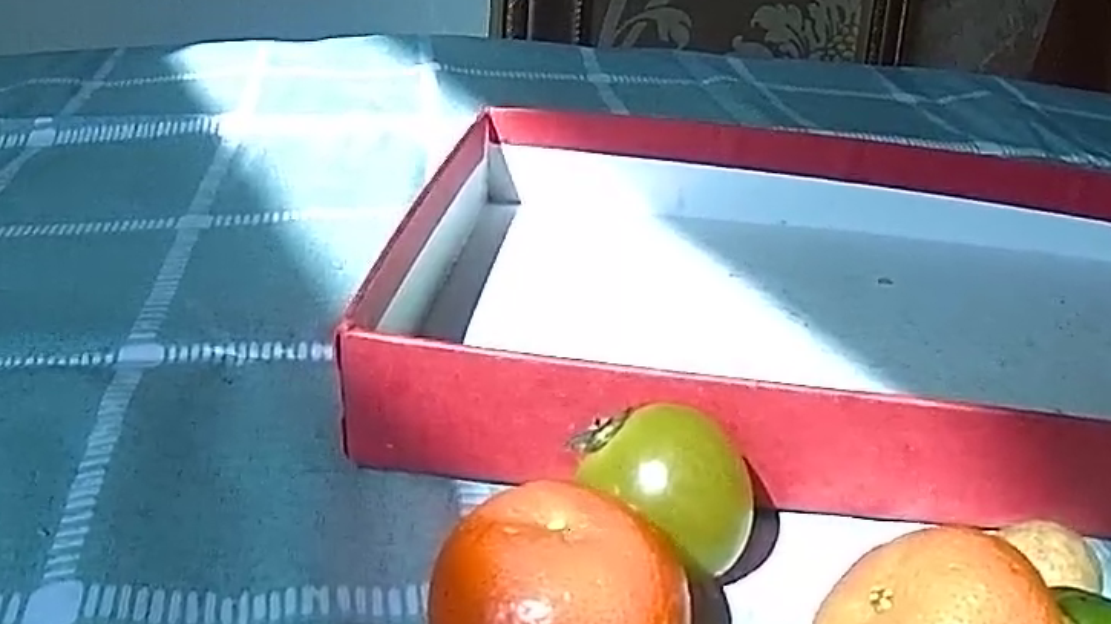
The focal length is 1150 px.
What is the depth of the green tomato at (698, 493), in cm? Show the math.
True span ≈ 3.5 cm
Edge pixels: (611, 420), (750, 537)
Span in the image = sqrt((750 - 611)^2 + (537 - 420)^2) = 182 px
Depth = focal length * true span / span in the image = 1150 * 3.5 / 182 = 22.1 cm
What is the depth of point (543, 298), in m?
0.33
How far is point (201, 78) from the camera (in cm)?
52.0
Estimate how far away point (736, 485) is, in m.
0.22
